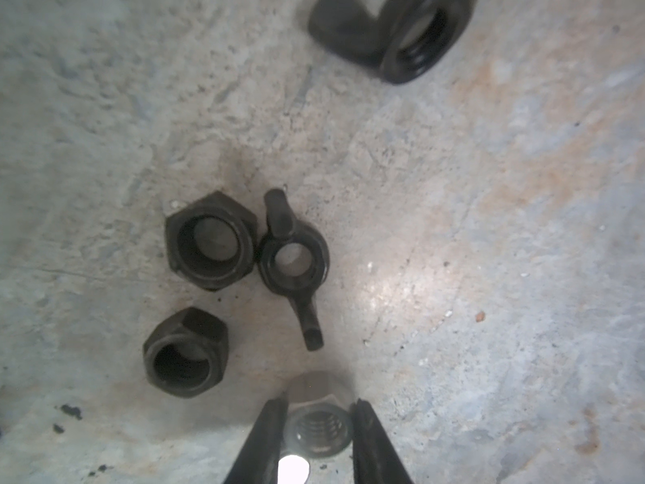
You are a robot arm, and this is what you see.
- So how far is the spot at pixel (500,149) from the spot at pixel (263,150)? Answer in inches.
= 2.7
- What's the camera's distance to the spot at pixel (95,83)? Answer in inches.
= 2.5
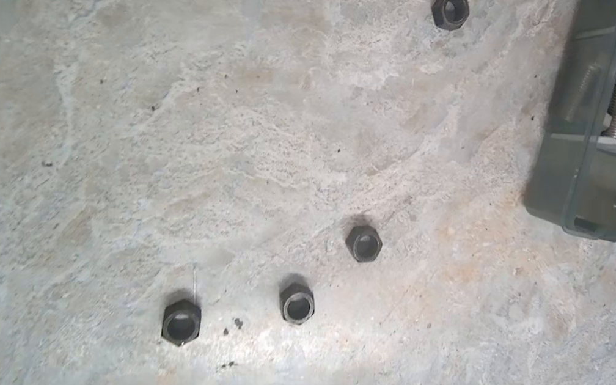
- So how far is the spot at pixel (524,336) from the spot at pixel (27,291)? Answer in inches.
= 13.8
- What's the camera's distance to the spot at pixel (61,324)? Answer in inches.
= 9.6
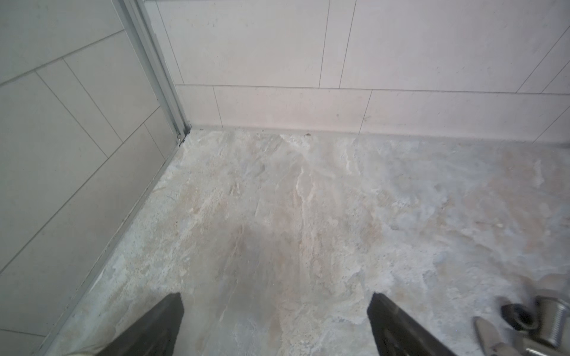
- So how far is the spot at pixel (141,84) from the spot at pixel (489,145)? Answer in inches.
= 25.7
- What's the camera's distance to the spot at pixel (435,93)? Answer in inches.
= 14.3
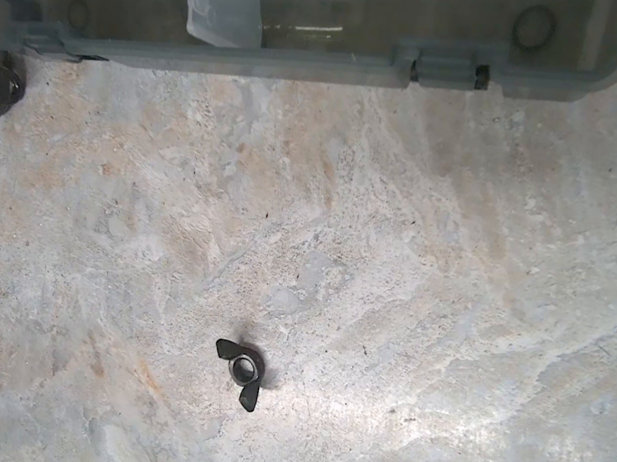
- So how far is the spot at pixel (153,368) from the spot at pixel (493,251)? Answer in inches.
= 8.2
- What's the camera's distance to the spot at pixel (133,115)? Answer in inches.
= 10.7
